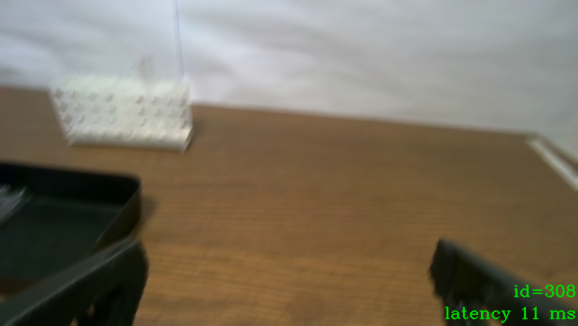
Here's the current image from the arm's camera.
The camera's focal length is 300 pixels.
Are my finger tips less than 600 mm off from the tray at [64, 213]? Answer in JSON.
{"estimate": true}

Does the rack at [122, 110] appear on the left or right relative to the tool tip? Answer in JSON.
{"estimate": "left"}

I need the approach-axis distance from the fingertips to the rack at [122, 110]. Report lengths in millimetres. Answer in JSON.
{"estimate_mm": 337}

